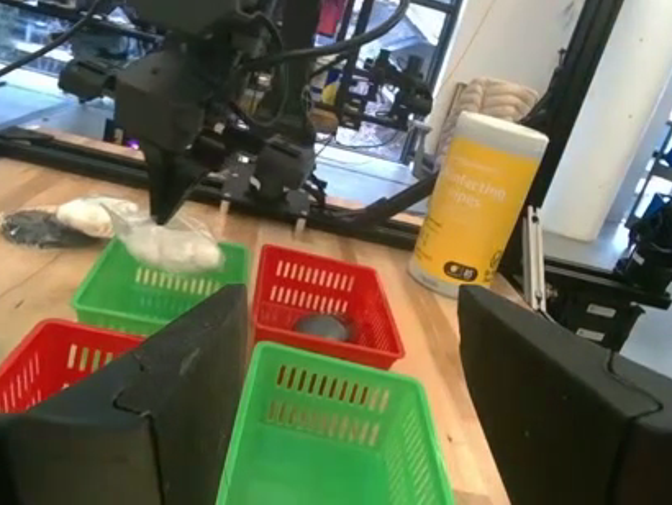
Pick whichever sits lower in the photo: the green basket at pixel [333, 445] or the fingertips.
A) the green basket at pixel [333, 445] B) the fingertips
A

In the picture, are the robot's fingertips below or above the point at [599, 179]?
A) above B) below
B

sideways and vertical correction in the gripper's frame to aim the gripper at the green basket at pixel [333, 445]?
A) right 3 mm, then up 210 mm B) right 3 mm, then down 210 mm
B

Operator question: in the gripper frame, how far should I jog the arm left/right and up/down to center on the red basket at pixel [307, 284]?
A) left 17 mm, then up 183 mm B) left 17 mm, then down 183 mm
B

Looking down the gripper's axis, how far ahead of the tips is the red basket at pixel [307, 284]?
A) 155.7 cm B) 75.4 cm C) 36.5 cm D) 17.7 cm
C

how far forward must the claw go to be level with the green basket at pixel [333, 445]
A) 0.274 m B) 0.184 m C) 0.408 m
B

